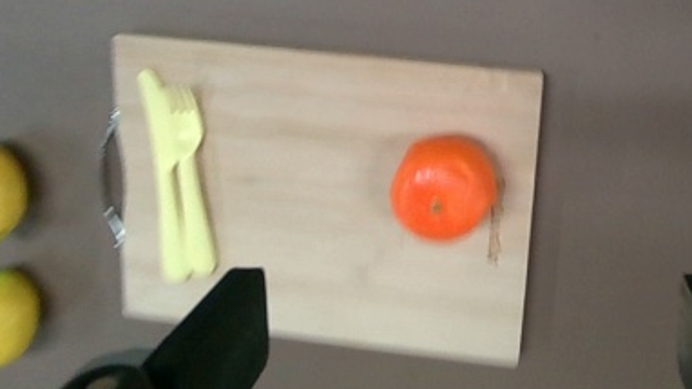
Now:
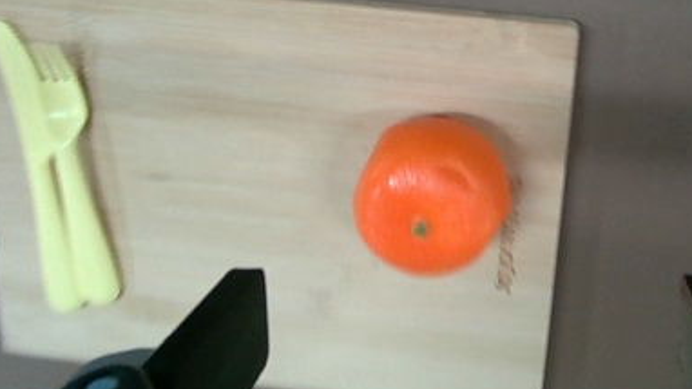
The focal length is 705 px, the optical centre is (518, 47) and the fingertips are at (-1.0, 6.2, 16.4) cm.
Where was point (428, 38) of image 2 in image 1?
[441, 82]
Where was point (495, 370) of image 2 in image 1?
[486, 323]
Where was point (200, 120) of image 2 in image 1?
[281, 139]
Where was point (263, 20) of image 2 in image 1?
[328, 70]
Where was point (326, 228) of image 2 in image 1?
[366, 217]
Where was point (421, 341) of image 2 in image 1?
[433, 301]
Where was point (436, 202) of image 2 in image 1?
[448, 188]
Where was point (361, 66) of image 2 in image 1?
[395, 101]
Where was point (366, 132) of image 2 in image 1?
[398, 147]
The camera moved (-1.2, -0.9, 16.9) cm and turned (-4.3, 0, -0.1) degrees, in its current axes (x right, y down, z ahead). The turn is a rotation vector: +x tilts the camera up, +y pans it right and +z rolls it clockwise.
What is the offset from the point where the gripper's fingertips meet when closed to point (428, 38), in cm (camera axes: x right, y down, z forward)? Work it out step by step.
Match in image 1: (441, 82)
Lens distortion: small
With the camera's turn undone = (441, 82) rotated by (4.3, 0, 0.1) degrees = (441, 29)
Disparity in x = 441 - 428 = 13 px
Pixels from centre = 441 - 518 = -77 px
Depth = (focal length · move right - pixels from centre · move ahead) / disparity = (705 · (-1.2) - (-77) · 16.9) / 13 = (-846 - (-1301.3)) / 13 = 455.3 / 13 = 35.0 cm
Right of the camera = (x - centre x) · depth / focal length = (428 - 518) · 35.0 / 705 = -4.5 cm
Down from the camera = (y - centre y) · depth / focal length = (38 - 47) · 35.0 / 705 = -0.4 cm
From the fingertips = (right, down, depth) - fingertips = (-4.5, -0.4, 35.0) - (-1.0, 6.2, 16.4) = (-3.5, -6.6, 18.6) cm
Between the fingers? no
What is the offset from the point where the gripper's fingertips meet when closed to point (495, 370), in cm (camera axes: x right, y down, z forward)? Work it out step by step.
Match in image 1: (486, 323)
Lens distortion: small
With the camera's turn undone = (486, 323) rotated by (4.3, 0, 0.1) degrees = (486, 264)
Disparity in y = 264 - 370 = -106 px
Pixels from centre = 264 - 47 = 217 px
Depth = (focal length · move down - pixels from centre · move ahead) / disparity = (705 · (-0.9) - 217 · 16.9) / (-106) = (-634.5 - 3667.3) / (-106) = -4301.8 / (-106) = 40.6 cm
Right of the camera = (x - centre x) · depth / focal length = (495 - 518) · 40.6 / 705 = -1.3 cm
Down from the camera = (y - centre y) · depth / focal length = (370 - 47) · 40.6 / 705 = 18.6 cm
From the fingertips = (right, down, depth) - fingertips = (-1.3, 18.6, 40.6) - (-1.0, 6.2, 16.4) = (-0.3, 12.4, 24.2) cm
Between the fingers? no
